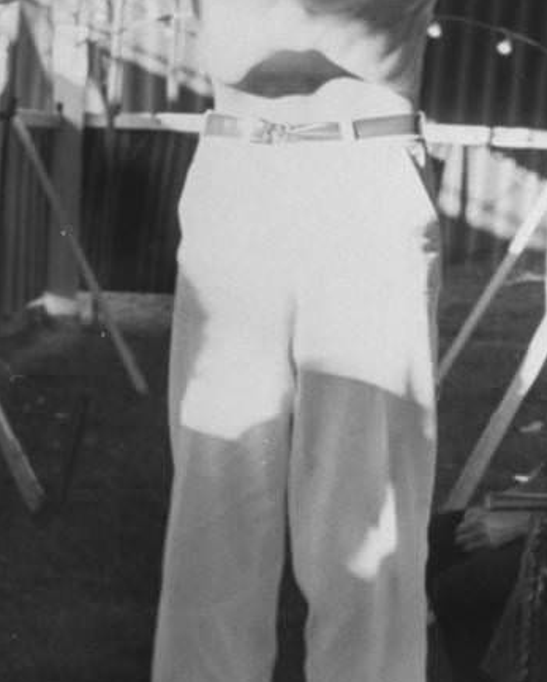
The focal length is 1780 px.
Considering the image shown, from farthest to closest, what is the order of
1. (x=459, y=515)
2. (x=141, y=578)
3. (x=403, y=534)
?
(x=141, y=578)
(x=459, y=515)
(x=403, y=534)

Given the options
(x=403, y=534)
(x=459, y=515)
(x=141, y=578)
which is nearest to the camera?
(x=403, y=534)

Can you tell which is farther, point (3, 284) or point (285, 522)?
point (3, 284)

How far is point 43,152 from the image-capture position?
4.27m

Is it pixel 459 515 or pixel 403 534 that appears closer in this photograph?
pixel 403 534

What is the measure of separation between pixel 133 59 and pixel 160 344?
29.2 inches

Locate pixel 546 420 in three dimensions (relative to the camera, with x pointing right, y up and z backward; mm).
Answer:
(534, -155, -3483)

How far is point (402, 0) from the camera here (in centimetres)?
210

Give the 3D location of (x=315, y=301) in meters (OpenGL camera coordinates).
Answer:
(0.05, 0.05, -2.08)

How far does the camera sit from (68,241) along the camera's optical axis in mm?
3804

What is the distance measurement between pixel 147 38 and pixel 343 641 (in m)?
1.69

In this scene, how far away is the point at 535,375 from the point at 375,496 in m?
1.43

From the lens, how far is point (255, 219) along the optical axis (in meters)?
2.09

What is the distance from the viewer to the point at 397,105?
2087 mm

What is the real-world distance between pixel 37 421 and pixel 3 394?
0.72 feet

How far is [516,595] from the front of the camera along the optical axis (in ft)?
10.1

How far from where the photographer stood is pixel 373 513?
207 cm

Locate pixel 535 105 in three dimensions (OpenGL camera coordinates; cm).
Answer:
(49, 44, -331)

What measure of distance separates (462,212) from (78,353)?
1.10 m

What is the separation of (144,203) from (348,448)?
172 cm

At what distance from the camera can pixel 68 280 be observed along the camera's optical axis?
13.6 ft

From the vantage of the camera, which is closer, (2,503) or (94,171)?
(94,171)

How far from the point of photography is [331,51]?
6.82ft
